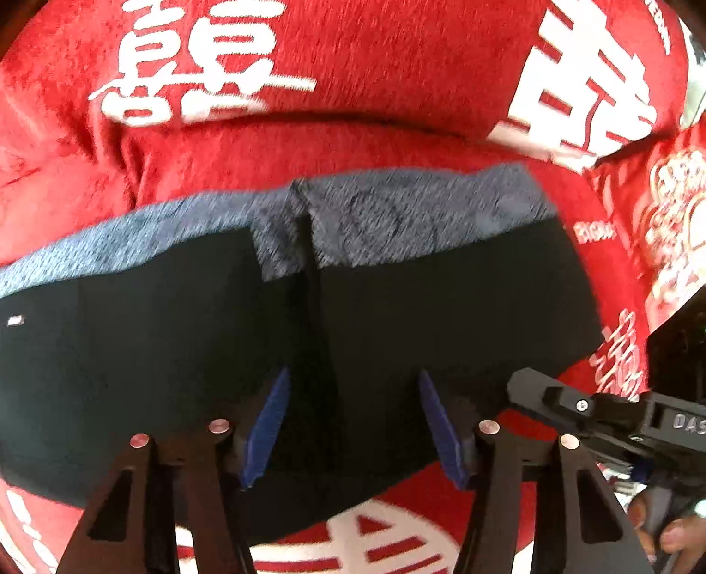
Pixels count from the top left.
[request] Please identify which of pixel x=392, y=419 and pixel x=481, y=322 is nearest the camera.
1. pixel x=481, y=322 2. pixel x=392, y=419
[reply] 2
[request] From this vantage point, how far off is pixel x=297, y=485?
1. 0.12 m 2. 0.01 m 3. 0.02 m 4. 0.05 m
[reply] 1
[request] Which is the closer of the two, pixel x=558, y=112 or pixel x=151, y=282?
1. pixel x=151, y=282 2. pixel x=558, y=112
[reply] 1
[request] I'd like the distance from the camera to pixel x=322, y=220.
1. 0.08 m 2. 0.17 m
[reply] 2
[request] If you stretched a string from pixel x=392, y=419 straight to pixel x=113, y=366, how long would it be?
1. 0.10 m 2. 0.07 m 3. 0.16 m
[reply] 3
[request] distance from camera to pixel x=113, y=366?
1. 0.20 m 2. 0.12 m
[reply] 2
